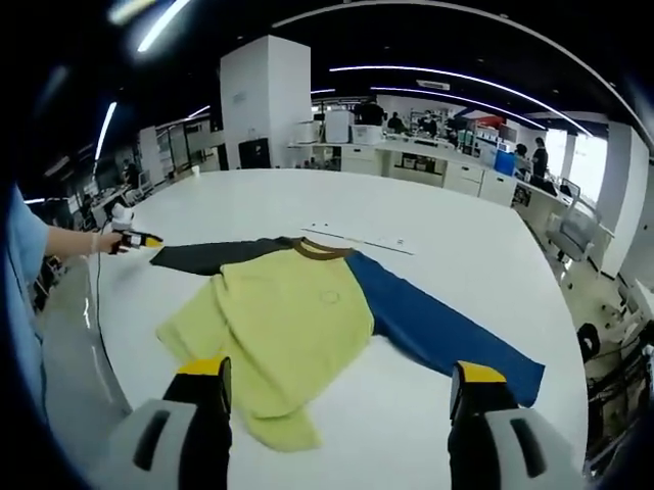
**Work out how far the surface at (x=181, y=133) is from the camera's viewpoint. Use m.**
approx. 4.022m

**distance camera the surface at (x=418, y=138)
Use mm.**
approx. 4021mm

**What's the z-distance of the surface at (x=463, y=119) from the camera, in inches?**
approx. 144.0in

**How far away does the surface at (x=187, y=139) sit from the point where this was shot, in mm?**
approx. 4260mm

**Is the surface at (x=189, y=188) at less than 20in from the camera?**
nope

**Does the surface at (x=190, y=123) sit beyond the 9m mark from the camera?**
nope

